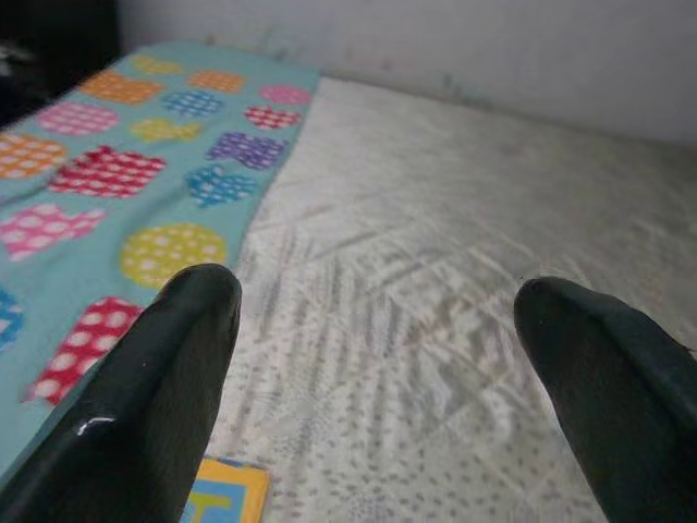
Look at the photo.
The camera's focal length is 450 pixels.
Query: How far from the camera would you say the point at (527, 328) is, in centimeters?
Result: Close to 9.8 centimeters.
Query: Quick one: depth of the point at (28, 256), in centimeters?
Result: Roughly 52.4 centimeters.
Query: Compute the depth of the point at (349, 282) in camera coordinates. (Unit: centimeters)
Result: Maybe 60.3 centimeters.
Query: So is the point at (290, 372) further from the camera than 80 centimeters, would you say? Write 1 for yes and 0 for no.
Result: 0
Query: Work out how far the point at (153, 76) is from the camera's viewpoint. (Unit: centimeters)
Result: Its depth is about 100.8 centimeters.
